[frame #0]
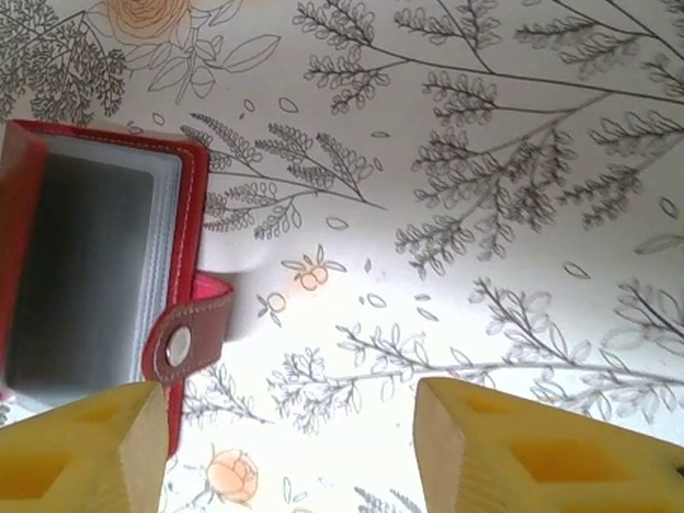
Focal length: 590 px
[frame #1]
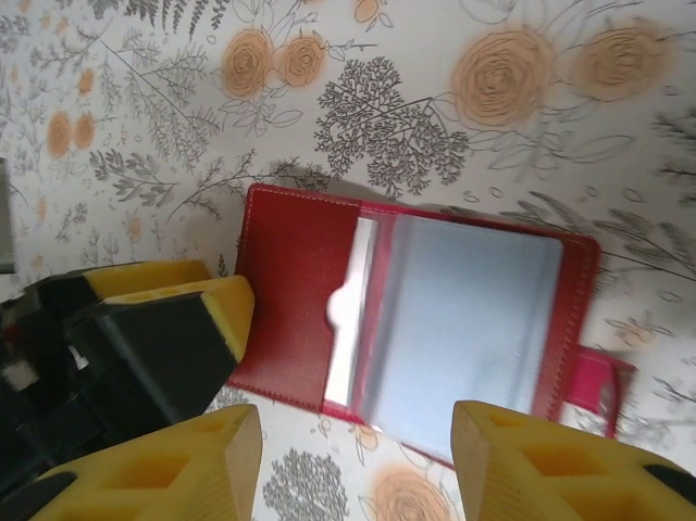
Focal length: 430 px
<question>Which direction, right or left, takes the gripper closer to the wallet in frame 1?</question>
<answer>right</answer>
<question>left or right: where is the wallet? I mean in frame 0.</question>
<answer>left</answer>
